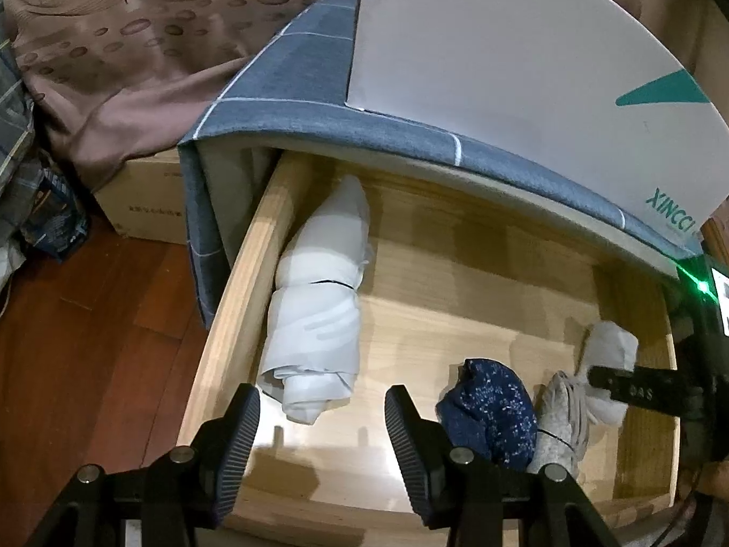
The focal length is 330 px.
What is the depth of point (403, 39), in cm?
10.8
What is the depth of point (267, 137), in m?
0.138
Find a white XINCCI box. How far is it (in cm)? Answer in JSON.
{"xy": [514, 68], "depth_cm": 10.3}
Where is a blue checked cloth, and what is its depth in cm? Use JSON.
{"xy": [284, 78], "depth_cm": 15.9}
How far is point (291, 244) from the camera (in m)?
0.227
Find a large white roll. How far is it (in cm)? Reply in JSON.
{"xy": [321, 319], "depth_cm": 19.7}
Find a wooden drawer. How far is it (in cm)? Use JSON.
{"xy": [241, 309], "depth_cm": 17.0}
